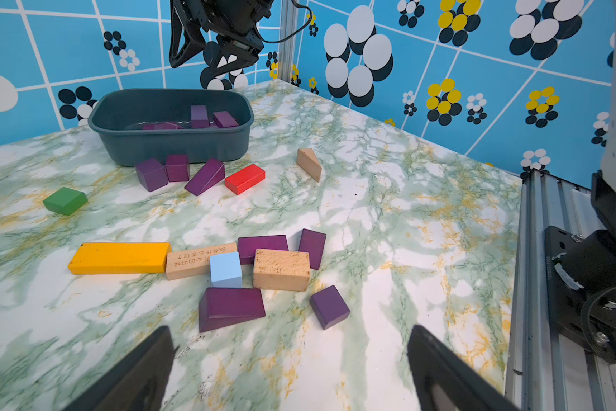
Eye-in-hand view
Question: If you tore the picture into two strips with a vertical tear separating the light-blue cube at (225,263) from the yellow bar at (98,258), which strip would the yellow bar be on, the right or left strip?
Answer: left

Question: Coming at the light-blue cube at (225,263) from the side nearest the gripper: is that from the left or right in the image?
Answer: right

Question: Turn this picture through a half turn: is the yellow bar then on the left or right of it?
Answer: right

